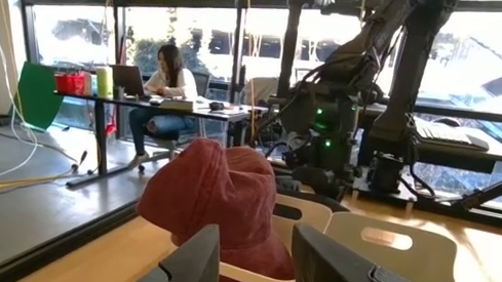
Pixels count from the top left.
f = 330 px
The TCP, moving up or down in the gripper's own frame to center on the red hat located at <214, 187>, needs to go 2.3 in down.
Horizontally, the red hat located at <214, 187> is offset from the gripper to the left.
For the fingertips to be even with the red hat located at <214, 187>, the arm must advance 8.1 in.
